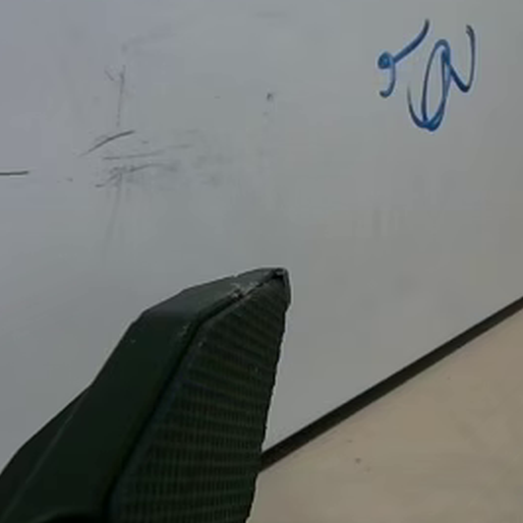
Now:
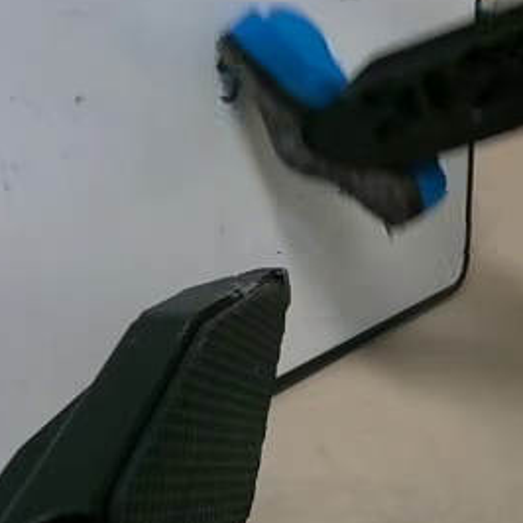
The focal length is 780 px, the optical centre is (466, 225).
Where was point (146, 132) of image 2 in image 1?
[322, 126]
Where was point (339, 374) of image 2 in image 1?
[465, 356]
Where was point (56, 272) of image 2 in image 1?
[248, 256]
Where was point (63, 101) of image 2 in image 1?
[260, 97]
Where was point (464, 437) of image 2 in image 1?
out of view
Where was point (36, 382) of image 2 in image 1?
hidden
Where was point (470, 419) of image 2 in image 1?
out of view
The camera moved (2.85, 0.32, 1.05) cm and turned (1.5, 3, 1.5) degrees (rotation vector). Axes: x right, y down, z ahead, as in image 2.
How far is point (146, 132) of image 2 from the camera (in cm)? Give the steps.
Match in image 1: (322, 126)
Lens distortion: small
Corrected for the turn = (322, 126) rotated by (-1.5, -3, -1.5) degrees = (277, 150)
Parallax in x = 277 - 146 = 131 px
Pixels from centre = 277 - 466 = -189 px
Depth = (focal length * move right - pixels from centre * move ahead) / parallax = (780 * 2.85 - (-189) * 1.05) / 131 = (2223 - (-198.45)) / 131 = 2421.45 / 131 = 18.5 cm
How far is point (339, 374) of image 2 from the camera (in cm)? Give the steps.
Match in image 1: (465, 356)
Lens distortion: small
Corrected for the turn = (465, 356) rotated by (-1.5, -3, -1.5) degrees = (428, 378)
Parallax in x = 428 - 339 = 89 px
Pixels from centre = 428 - 466 = -38 px
Depth = (focal length * move right - pixels from centre * move ahead) / parallax = (780 * 2.85 - (-38) * 1.05) / 89 = (2223 - (-39.9)) / 89 = 2262.9 / 89 = 25.4 cm
